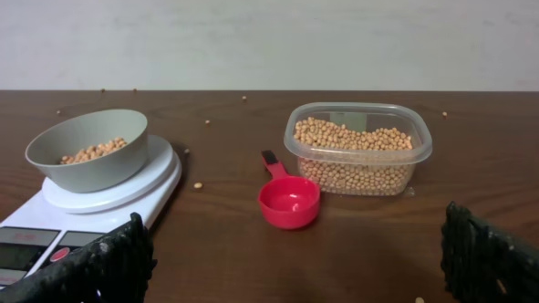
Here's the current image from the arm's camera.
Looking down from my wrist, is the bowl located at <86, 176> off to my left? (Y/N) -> Y
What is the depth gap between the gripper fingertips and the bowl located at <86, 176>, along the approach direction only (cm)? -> 17.4cm in the pointing direction.
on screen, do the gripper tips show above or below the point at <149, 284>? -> In the picture, the gripper tips are above the point at <149, 284>.
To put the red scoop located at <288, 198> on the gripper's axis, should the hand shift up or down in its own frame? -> It's down.
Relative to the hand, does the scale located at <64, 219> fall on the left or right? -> From what I can see, left.
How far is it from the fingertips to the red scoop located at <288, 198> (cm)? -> 24.1cm away.
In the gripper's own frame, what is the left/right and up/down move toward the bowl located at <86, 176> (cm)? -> You'd move 20.1cm left and 8.5cm down.
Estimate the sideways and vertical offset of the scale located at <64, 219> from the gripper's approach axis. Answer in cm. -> Shift 23.3cm left and 13.2cm down.
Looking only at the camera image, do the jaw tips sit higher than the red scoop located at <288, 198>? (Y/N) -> N.
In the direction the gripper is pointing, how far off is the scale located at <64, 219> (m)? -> 0.166m in the pointing direction.
